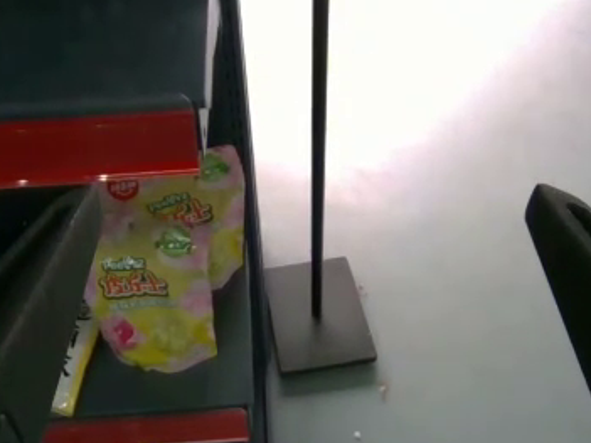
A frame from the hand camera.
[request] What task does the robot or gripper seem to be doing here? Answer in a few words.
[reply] Possibly picking or stocking shelf items
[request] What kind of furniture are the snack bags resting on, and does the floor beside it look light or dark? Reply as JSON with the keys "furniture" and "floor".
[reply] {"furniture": "shelf", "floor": "light"}
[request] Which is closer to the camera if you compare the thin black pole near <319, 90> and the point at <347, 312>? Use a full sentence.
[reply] Looking at the thin black pole near <319, 90> and the point at <347, 312>, the camera sits closer to the thin black pole near <319, 90>.
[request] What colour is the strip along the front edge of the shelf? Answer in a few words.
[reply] Red
